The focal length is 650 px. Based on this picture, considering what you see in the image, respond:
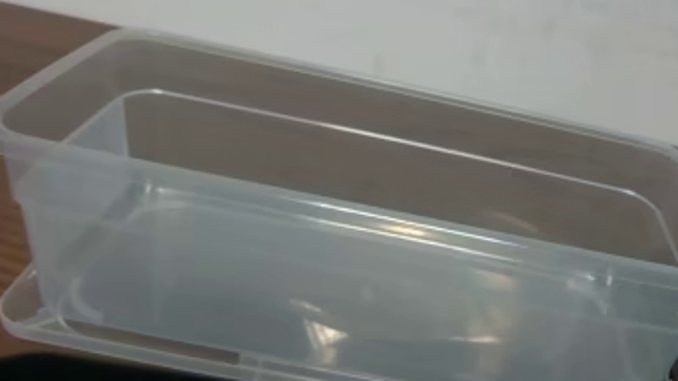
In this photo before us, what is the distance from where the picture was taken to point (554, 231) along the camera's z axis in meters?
0.378

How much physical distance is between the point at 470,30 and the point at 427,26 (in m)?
0.039

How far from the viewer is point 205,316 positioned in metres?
0.299

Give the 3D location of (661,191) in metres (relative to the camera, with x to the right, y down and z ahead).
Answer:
(0.176, 0.001, 0.329)

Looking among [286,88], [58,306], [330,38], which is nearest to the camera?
[58,306]

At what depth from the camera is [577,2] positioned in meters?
0.536

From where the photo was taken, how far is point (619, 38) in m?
0.543

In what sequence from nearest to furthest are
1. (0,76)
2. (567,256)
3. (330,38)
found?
(567,256) < (0,76) < (330,38)

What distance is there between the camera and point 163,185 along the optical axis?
256mm

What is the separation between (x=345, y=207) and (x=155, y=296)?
103 millimetres

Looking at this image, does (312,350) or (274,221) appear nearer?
(274,221)

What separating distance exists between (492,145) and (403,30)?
0.255 meters

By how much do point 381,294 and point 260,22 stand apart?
39.7cm

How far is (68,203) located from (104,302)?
5.4cm

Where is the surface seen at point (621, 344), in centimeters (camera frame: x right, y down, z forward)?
(12.3, 6.7, 26.4)

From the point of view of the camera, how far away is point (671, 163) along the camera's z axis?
323mm

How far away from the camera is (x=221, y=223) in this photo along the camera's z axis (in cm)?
26.3

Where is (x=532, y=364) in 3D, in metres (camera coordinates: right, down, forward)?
(0.087, 0.078, 0.280)

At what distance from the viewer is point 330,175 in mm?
393

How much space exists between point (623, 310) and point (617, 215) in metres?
0.121

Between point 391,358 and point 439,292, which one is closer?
point 439,292

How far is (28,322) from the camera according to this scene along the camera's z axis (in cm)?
31.4

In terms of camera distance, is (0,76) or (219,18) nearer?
(0,76)
